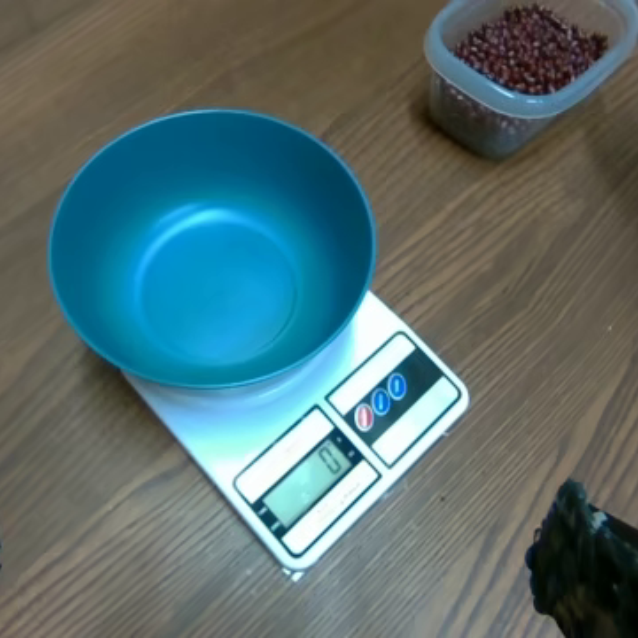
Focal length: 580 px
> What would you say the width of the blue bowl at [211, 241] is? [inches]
6.5
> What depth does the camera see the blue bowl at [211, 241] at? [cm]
36.8
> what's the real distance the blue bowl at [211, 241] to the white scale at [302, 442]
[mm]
137
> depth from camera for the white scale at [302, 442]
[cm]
33.2
